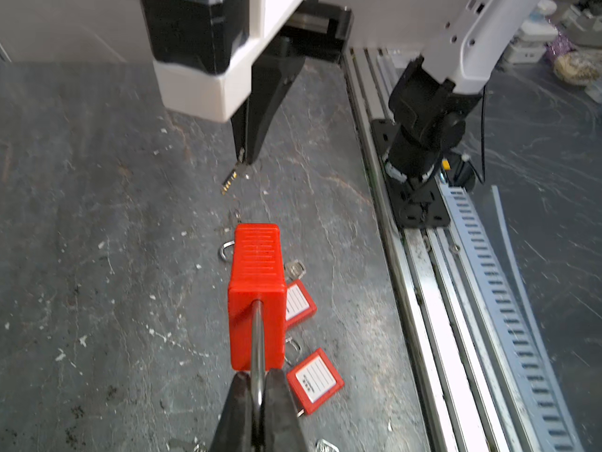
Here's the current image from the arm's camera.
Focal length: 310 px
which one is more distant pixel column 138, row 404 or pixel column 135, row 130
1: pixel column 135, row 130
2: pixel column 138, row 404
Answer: 1: pixel column 135, row 130
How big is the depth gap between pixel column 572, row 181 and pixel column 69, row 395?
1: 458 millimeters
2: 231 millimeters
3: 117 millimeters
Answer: 2: 231 millimeters
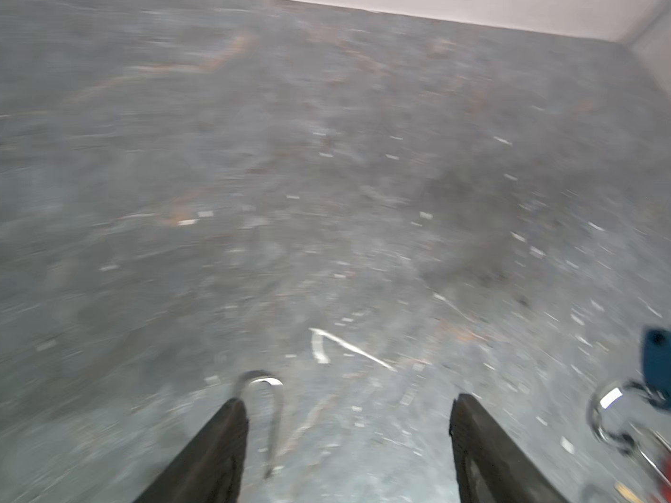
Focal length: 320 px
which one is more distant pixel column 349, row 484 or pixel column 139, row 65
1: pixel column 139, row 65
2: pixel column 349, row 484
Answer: 1: pixel column 139, row 65
